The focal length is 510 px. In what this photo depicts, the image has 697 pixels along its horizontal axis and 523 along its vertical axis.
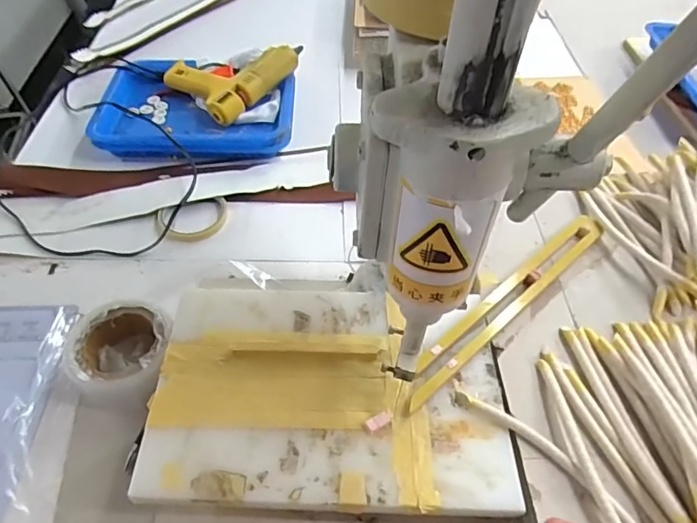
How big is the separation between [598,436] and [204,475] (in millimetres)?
312

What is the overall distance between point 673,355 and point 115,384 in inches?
19.22

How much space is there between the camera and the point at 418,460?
1.317ft

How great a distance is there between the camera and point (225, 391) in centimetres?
42.7

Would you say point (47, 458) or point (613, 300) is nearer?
point (47, 458)

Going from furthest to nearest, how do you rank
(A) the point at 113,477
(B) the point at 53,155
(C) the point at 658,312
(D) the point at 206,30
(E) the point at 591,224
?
(D) the point at 206,30
(B) the point at 53,155
(E) the point at 591,224
(C) the point at 658,312
(A) the point at 113,477

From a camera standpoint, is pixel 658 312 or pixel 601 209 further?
pixel 601 209

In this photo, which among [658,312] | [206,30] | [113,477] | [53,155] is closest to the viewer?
[113,477]

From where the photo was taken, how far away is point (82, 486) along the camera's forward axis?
426 mm

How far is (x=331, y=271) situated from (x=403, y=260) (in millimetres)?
301

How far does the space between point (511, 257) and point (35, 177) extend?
2.012ft

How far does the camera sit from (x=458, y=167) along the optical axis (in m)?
0.24

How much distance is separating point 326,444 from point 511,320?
8.33 inches

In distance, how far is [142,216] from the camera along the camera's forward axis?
2.066ft

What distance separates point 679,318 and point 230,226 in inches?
19.20

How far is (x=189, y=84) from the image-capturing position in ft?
2.48

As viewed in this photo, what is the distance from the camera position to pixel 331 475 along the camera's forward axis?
15.34 inches

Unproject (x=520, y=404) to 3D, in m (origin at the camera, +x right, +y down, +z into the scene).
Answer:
(0.144, 0.120, 0.433)

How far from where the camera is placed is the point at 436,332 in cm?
47.0

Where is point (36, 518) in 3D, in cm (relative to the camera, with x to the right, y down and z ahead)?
(-25.8, 21.2, 40.4)

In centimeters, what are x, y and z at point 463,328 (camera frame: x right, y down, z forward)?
(10.5, 6.2, 47.4)

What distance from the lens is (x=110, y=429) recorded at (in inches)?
18.03

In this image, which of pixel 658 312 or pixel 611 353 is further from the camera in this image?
pixel 658 312
